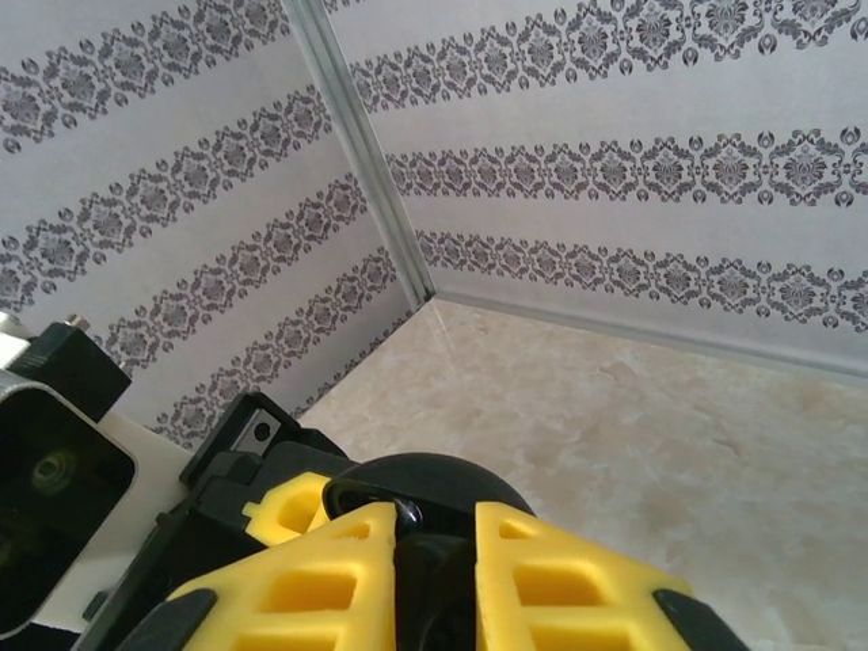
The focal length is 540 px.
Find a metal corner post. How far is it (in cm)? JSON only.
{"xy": [312, 26], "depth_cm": 71.9}
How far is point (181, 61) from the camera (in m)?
0.63
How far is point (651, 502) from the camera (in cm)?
48.2
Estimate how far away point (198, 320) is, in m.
0.71
